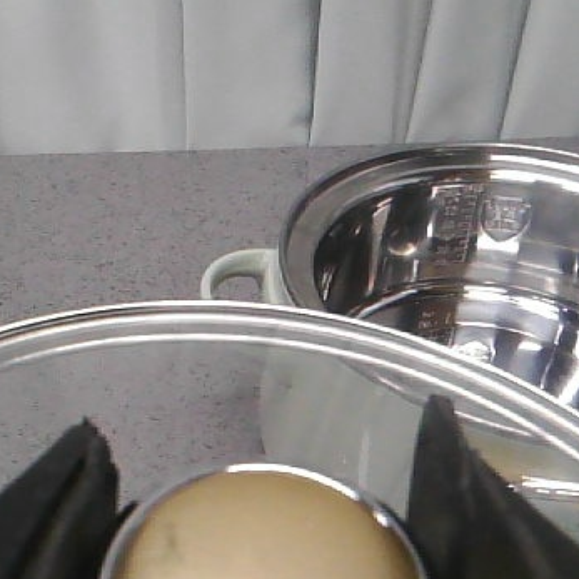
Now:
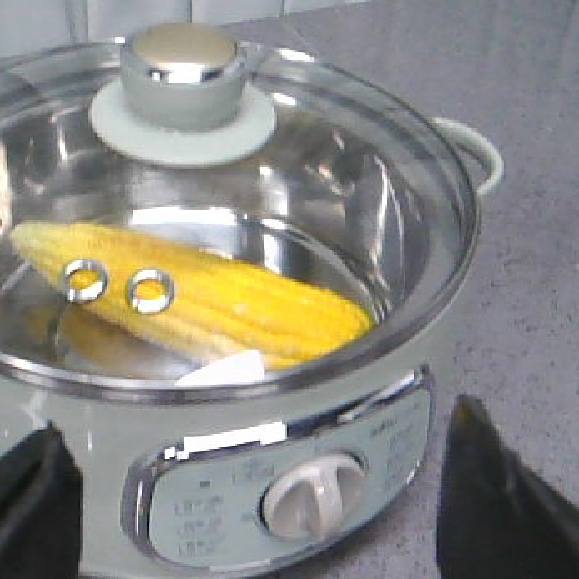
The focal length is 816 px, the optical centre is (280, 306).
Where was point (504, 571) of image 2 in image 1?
on the gripper
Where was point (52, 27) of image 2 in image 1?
[379, 125]
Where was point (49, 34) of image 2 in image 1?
[375, 130]
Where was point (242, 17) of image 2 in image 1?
[549, 135]
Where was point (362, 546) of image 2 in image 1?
out of view
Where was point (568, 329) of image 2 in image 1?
out of view
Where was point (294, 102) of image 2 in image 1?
out of view
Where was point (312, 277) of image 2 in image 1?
out of view
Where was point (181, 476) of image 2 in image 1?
hidden
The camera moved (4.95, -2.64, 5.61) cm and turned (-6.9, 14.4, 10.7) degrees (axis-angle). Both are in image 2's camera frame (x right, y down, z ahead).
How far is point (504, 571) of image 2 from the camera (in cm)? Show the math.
Match in image 1: it moves with the camera, so can't triangulate
Depth by eye ≈ 9.7 cm
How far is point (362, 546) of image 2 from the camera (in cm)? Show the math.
Match in image 1: out of view, so can't triangulate
Depth by eye ≈ 36.4 cm
